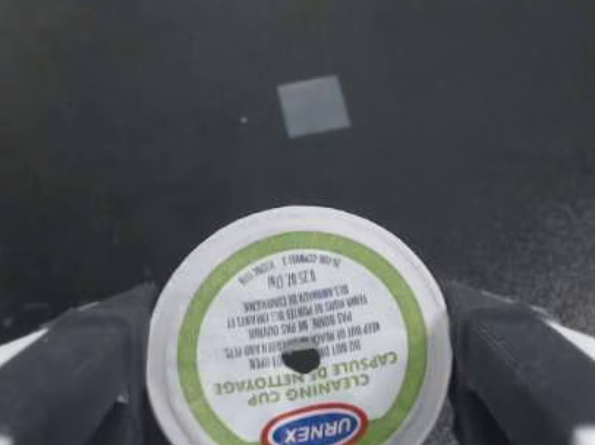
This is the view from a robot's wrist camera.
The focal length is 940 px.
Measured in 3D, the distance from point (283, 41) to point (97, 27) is 56 millimeters.
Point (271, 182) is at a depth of 265 millimeters.
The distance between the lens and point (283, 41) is 282 millimeters.
